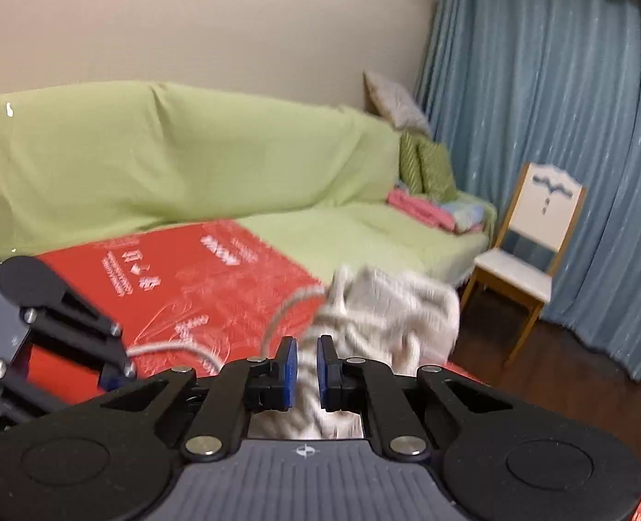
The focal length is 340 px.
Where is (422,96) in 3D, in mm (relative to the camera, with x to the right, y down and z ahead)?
(746, -1183, 2208)

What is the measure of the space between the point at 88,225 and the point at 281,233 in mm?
658

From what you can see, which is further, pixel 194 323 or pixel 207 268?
pixel 207 268

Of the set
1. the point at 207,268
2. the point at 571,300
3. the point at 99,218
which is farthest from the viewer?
the point at 571,300

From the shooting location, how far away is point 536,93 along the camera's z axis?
5.559ft

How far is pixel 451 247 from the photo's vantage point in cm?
155.8

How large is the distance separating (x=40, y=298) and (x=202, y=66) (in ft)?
4.487

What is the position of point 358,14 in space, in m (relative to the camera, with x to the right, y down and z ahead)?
(0.232, -1.404, 1.592)

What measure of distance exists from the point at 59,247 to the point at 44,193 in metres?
0.163

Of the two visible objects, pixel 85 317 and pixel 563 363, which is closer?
pixel 85 317

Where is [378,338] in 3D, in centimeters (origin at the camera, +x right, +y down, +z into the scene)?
(3.1, 4.1, 17.4)

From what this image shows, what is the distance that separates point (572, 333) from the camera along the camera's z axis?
1875mm

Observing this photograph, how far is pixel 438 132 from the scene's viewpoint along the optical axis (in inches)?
86.18

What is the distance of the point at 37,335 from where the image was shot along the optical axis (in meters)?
0.134

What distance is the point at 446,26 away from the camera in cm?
190.5

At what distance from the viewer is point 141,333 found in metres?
0.307

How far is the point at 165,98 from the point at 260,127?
383mm

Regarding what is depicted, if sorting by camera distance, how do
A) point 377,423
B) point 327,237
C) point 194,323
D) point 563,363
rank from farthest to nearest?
point 563,363 > point 327,237 > point 194,323 > point 377,423

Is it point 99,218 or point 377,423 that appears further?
point 99,218

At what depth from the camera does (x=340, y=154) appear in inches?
60.34

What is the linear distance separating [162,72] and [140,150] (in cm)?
44.6

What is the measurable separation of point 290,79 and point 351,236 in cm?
85.9

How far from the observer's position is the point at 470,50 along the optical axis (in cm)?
193.7
